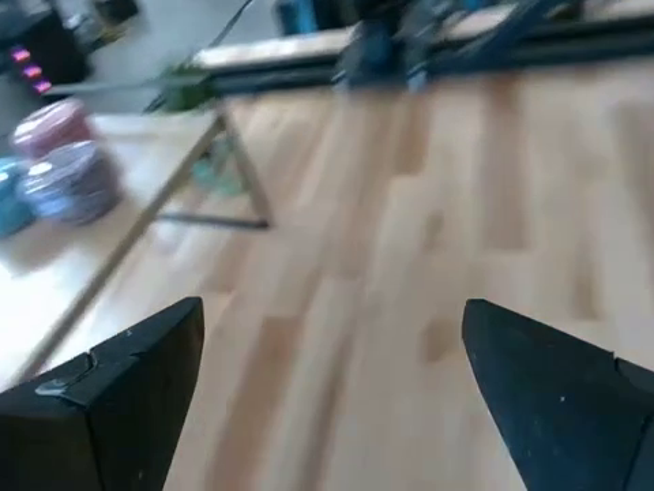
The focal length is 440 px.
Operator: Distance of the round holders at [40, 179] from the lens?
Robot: Close to 11.9 in.
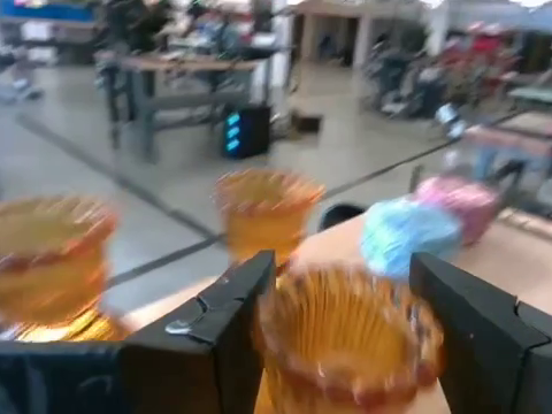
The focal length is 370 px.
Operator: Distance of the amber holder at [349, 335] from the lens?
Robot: Close to 3.7 in.
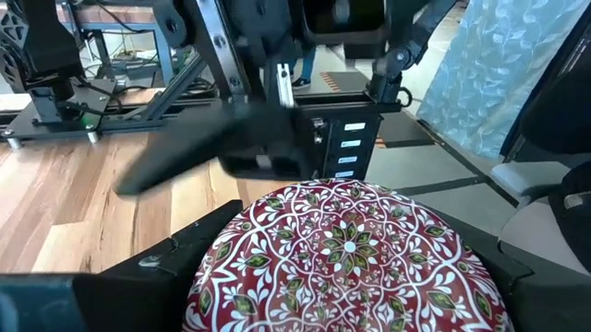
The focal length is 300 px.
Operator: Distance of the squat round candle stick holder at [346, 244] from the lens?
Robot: Close to 2.6 in.
